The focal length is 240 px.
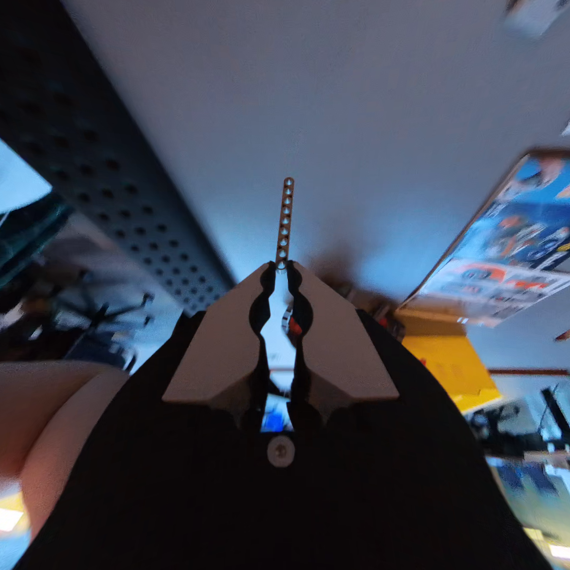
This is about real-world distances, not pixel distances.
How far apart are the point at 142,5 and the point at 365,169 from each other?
0.559 feet

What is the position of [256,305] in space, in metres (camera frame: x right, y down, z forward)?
(-0.012, 0.009, 0.100)

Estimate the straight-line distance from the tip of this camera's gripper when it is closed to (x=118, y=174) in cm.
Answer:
15.9

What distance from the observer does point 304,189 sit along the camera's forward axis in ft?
0.711

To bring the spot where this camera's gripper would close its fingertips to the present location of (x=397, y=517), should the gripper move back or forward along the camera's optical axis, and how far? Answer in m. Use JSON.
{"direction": "back", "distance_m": 0.112}

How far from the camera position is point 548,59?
140 millimetres

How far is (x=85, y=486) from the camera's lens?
48 millimetres

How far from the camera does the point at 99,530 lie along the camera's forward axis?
40mm

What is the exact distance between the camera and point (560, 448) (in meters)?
1.927

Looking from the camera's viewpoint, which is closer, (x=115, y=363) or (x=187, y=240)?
(x=187, y=240)

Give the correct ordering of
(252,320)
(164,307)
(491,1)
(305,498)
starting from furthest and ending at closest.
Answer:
(164,307) > (491,1) > (252,320) > (305,498)

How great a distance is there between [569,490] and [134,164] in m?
7.472

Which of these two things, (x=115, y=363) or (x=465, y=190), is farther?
(x=115, y=363)

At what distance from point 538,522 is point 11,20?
8.639 meters

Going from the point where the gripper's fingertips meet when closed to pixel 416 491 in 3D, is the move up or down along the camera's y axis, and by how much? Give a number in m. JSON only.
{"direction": "down", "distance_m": 0.052}

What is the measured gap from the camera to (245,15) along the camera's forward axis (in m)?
0.134

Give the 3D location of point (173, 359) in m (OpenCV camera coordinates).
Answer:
(-0.035, 0.024, 0.075)

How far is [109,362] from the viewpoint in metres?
1.580

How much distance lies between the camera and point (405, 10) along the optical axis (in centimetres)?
12.9

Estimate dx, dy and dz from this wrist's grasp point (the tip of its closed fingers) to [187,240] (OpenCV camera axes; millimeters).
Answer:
(-100, -34, 97)

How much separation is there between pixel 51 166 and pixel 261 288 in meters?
0.216

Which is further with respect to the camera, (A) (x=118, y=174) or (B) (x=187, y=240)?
(B) (x=187, y=240)

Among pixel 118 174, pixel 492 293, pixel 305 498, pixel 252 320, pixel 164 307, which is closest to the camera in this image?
pixel 305 498

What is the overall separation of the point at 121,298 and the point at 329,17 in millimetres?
2061

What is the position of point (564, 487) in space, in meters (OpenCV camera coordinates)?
(5.325, 3.866, 4.556)

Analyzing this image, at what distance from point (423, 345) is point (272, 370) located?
0.415 m

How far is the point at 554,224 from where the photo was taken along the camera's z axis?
22.4cm
